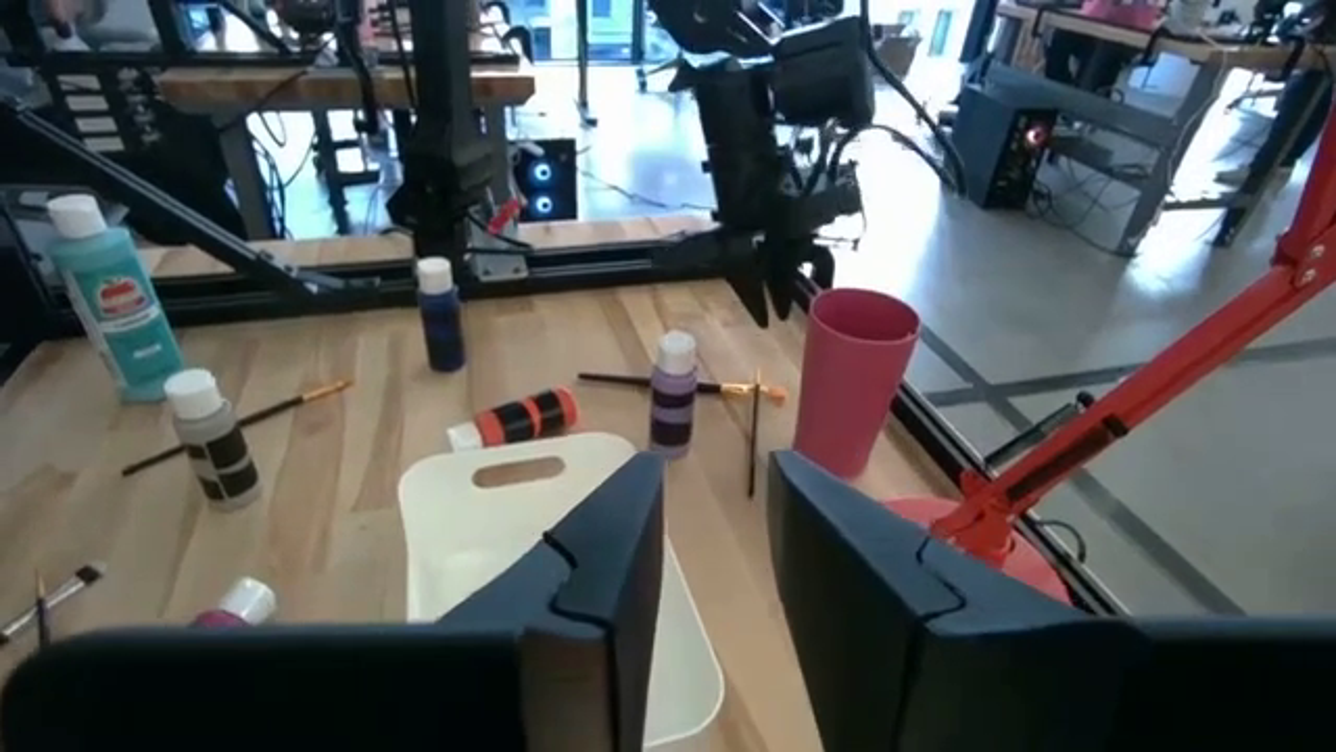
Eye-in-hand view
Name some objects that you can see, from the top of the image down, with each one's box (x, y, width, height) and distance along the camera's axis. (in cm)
black computer tower: [952, 86, 104, 123], 318.0 cm
red desk lamp: [887, 127, 449, 475], 31.6 cm
black computer tower: [511, 138, 67, 83], 244.2 cm
teal paint bottle: [48, 194, 136, 207], 49.4 cm
pink plastic cup: [793, 288, 128, 190], 44.9 cm
purple paint bottle: [649, 330, 48, 127], 48.5 cm
paintbrush: [578, 372, 209, 33], 59.6 cm
orange paint bottle: [447, 386, 131, 65], 52.9 cm
white plastic cutting board: [399, 432, 325, 320], 43.0 cm
paintbrush: [0, 562, 106, 86], 41.1 cm

